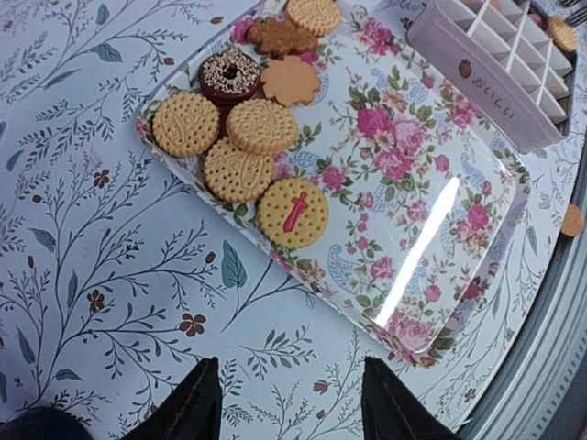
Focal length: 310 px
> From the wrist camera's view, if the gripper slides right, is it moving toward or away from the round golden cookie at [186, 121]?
away from
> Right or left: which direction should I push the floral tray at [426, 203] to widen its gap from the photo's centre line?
right
